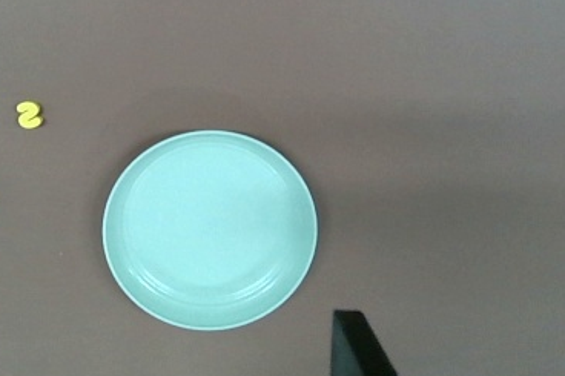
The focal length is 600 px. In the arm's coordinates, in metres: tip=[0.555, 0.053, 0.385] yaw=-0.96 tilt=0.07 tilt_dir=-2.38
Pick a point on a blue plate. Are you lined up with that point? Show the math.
Blue plate: at (209, 220)
Going straight down, the gripper lands at: (181, 94)
Offset right in the image ≈ 0.024 m
Offset up in the image ≈ -0.123 m
Image right, in the arm's axes = (cos(yaw), sin(yaw)) = (cos(-0.96), sin(-0.96)) = (0.574, -0.819)
Image up, in the arm's axes = (-sin(yaw), cos(yaw)) = (0.819, 0.574)
Move = offset right × image right + offset up × image up = 0.024 × (0.574, -0.819) + (-0.123) × (0.819, 0.574) = (-0.087, -0.090) m
Goal = tip + move = (0.555, 0.053) + (-0.087, -0.090) = (0.468, -0.037) m
Distance to move = √((-0.087)² + (-0.090)²) = 0.125 m
Lined up (within 0.02 m)? 0.125 ≥ 0.02, so no
